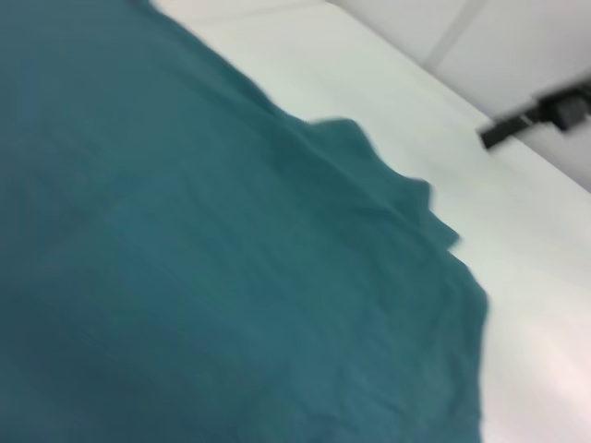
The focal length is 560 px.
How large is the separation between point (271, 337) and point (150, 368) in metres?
0.08

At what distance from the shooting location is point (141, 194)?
379mm

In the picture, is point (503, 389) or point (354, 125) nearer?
point (503, 389)

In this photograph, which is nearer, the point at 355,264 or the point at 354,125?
the point at 355,264

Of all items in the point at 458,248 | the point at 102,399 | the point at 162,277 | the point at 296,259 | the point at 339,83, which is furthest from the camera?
the point at 339,83

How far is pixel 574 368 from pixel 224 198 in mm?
309

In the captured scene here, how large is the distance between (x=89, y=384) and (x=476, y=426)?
23.9 cm

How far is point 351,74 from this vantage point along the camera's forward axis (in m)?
0.67

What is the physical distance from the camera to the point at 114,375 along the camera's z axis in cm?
28.2

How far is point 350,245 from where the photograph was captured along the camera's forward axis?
1.433 feet

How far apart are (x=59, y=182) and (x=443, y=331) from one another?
0.927 ft

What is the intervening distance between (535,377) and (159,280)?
28.7 cm

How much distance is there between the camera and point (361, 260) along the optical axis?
43.0 cm

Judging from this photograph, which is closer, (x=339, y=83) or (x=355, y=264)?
(x=355, y=264)

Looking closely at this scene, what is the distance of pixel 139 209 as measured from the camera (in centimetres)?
36.8

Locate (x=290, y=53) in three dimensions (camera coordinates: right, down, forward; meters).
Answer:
(0.001, -0.192, 0.632)

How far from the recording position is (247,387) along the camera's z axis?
31.2 centimetres

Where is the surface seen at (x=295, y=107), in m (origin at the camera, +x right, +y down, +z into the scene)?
(0.006, -0.116, 0.554)

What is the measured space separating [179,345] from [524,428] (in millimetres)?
240

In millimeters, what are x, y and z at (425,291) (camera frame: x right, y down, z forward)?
(104, 51, 433)

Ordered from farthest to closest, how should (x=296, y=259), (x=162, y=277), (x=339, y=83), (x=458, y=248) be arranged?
(x=339, y=83)
(x=458, y=248)
(x=296, y=259)
(x=162, y=277)

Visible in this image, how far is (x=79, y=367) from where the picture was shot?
0.28m

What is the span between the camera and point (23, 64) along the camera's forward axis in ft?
1.37
